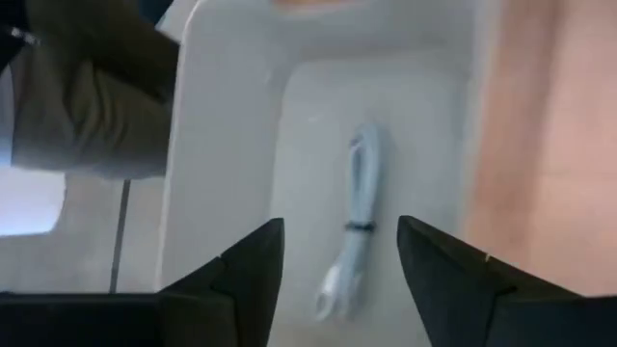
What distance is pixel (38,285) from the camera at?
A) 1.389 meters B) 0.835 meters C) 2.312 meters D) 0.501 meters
C
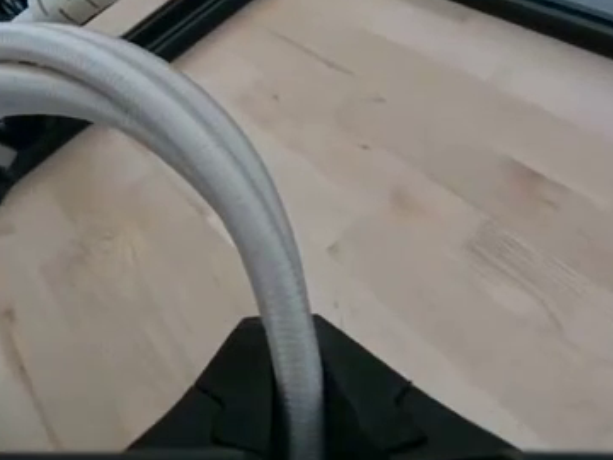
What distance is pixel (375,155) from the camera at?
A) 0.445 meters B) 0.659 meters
A
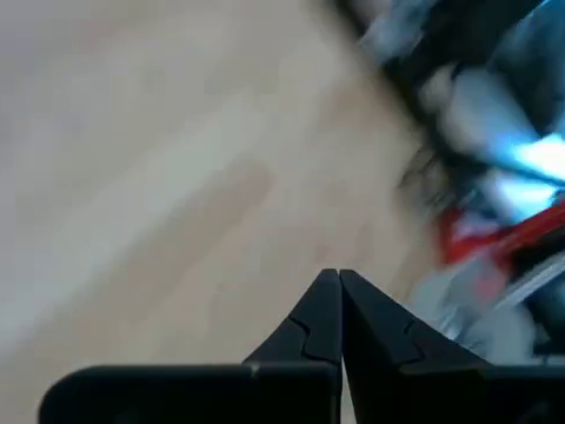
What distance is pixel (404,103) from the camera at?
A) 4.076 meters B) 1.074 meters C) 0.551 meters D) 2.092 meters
C
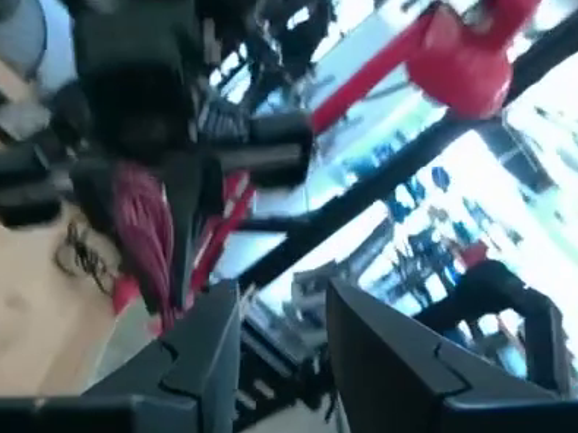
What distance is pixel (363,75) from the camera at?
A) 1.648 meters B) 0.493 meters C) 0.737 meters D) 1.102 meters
B
